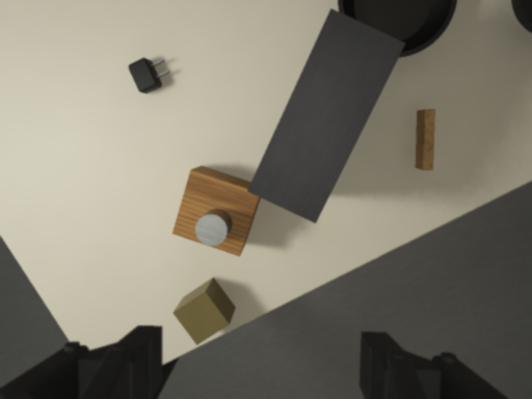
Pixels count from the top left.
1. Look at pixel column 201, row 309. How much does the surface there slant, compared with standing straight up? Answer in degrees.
90
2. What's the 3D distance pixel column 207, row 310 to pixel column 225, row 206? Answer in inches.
4.6
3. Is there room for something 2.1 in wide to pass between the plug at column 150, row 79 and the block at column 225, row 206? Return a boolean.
True
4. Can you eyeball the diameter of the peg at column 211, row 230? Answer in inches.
1.2
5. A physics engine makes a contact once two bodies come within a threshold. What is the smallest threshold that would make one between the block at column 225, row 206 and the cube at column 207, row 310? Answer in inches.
2.0
